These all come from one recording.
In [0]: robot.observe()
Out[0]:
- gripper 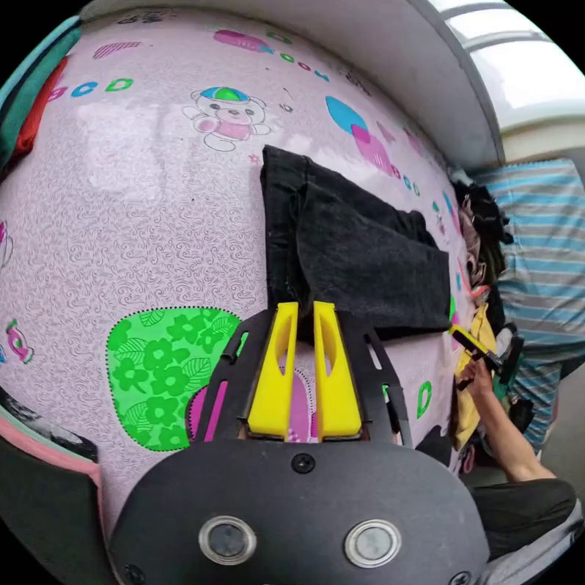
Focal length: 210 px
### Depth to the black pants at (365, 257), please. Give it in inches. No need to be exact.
12 inches

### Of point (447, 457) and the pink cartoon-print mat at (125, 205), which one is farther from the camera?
Point (447, 457)

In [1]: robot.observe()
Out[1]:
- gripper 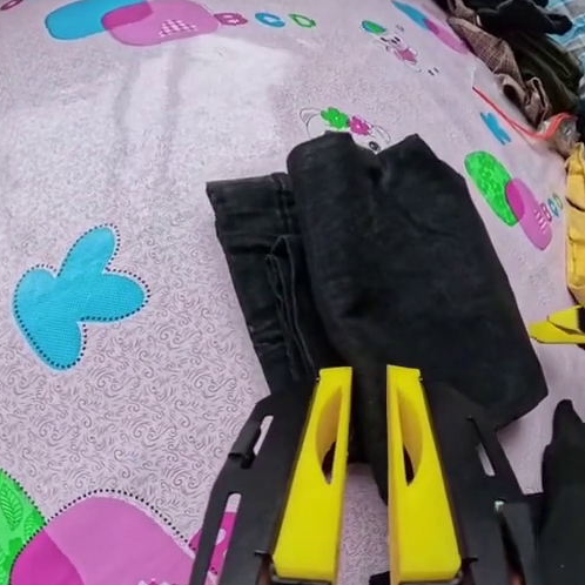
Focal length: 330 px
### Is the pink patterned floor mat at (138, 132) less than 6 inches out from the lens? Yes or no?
No

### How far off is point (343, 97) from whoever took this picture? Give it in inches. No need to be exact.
16 inches

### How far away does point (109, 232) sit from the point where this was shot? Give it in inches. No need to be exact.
10 inches

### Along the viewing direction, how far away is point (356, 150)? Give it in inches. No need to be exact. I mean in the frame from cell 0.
15 inches

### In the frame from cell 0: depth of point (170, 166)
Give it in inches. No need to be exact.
7 inches

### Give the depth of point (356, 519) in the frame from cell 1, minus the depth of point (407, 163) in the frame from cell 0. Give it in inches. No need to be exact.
-13 inches

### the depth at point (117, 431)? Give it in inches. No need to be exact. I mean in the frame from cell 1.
8 inches

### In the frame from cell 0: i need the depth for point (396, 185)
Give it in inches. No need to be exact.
18 inches

